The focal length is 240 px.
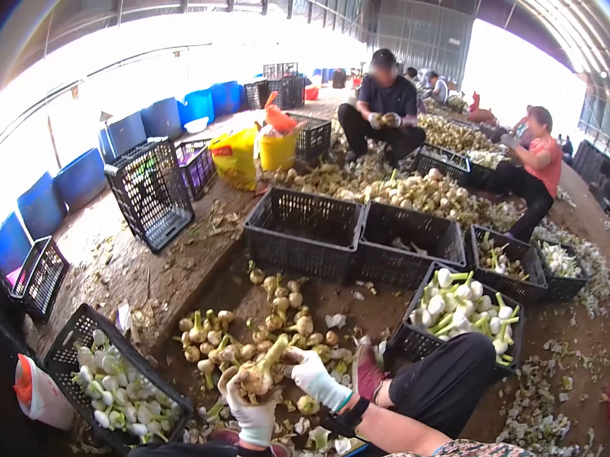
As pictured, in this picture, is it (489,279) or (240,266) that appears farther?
(240,266)

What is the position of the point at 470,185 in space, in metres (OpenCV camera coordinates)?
(1.359, -0.377, 1.571)

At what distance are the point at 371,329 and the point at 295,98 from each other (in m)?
3.166

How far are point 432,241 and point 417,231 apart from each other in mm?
100

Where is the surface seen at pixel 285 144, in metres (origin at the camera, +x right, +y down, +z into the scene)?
(-0.126, -0.524, 1.394)

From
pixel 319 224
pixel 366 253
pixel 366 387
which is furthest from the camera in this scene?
pixel 319 224

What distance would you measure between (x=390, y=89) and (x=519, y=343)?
1.769 m

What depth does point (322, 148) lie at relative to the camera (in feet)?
5.218

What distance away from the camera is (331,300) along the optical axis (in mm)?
905

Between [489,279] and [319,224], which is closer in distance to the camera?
[489,279]

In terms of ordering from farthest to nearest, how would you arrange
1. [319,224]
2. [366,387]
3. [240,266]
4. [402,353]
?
1. [319,224]
2. [240,266]
3. [402,353]
4. [366,387]

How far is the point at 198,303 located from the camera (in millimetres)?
881

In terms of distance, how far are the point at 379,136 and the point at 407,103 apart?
35.9 centimetres

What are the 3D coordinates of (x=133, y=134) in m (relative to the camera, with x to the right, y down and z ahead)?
(-1.659, -0.904, 1.667)

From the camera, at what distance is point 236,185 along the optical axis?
50.04 inches

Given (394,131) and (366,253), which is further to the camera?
(394,131)

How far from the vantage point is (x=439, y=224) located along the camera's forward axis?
0.976 meters

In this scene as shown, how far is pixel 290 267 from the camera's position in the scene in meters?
0.968

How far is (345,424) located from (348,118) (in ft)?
5.761

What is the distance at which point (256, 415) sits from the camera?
0.967ft

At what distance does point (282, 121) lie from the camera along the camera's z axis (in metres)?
1.307

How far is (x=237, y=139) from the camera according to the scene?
114.2 centimetres

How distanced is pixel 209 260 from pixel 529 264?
155.1cm
